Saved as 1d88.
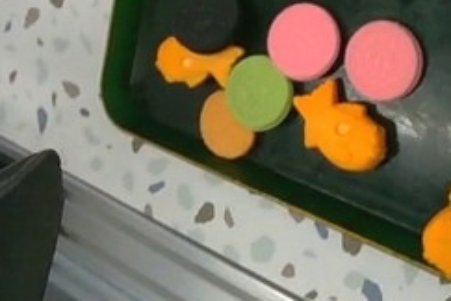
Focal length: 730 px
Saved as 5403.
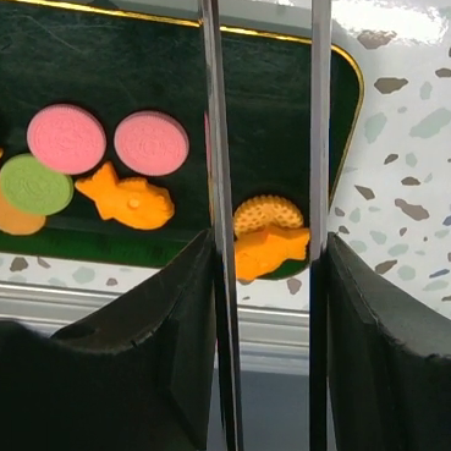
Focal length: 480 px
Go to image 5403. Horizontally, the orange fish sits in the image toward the left.
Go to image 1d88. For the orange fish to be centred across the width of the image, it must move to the left.
